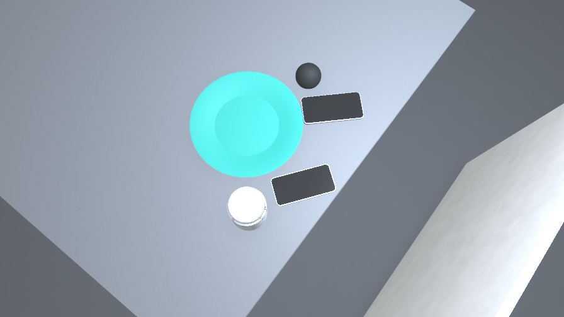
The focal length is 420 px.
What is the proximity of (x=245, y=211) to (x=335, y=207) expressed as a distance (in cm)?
94.3

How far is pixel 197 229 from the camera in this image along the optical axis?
0.948 meters

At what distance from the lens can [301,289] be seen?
165.1 centimetres

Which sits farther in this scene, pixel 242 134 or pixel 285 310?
pixel 285 310

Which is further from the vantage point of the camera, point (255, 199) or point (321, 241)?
point (321, 241)

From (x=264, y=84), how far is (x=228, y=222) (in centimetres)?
34.6

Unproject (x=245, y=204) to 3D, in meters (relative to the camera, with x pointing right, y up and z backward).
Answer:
(-0.074, -0.094, -0.857)

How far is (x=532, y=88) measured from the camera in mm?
1911

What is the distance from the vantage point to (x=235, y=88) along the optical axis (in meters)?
1.036

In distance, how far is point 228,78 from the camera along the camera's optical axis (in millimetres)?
1033

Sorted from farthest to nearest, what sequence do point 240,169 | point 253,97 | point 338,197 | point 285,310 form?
point 338,197 > point 285,310 > point 253,97 > point 240,169

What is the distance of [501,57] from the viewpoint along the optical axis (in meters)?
1.954

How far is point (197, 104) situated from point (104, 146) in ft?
0.792

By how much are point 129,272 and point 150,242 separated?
7.7 cm

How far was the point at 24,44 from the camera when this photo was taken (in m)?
1.072

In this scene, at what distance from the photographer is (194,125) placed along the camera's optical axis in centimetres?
99.8

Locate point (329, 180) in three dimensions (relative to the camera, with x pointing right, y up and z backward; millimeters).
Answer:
(110, -50, -977)

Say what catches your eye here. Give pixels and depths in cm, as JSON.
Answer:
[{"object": "ball", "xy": [308, 75], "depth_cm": 99.4}, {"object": "phone", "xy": [332, 108], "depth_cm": 102.7}, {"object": "jar", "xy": [247, 208], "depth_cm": 85.5}]
